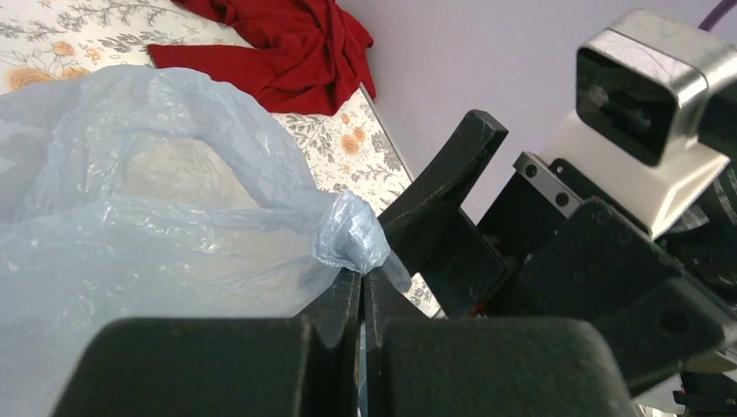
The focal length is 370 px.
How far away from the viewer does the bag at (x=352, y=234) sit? ~13 centimetres
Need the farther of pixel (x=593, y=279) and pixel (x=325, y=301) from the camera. pixel (x=593, y=279)
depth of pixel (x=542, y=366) ~3 centimetres
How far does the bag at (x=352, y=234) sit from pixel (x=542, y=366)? ~10 centimetres
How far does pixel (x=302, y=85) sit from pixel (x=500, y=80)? ~35 centimetres
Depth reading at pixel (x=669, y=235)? ~18 centimetres
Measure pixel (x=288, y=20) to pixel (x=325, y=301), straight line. ~64 centimetres
